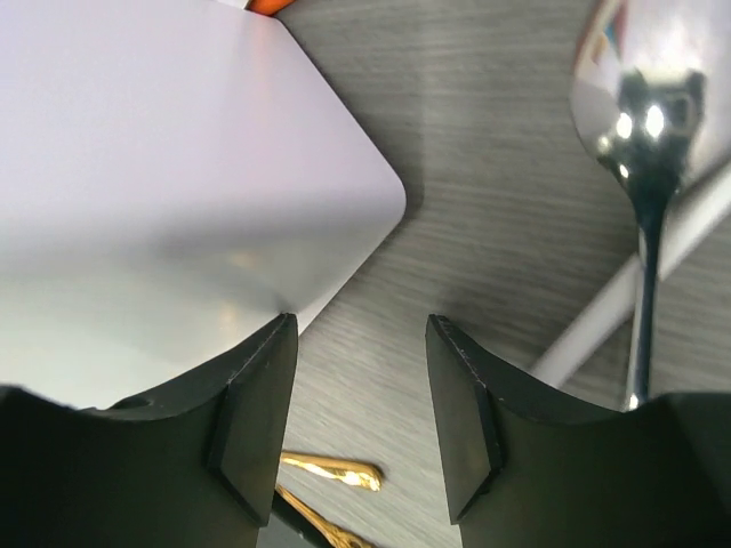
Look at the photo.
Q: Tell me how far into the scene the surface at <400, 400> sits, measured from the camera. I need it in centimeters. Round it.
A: About 17 cm.
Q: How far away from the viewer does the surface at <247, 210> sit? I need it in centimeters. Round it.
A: About 12 cm.
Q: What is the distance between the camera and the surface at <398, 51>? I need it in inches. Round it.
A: About 5 in.
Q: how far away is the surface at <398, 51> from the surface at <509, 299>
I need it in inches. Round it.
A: About 3 in.
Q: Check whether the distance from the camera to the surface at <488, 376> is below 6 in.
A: Yes.
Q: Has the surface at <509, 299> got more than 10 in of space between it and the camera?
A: No.
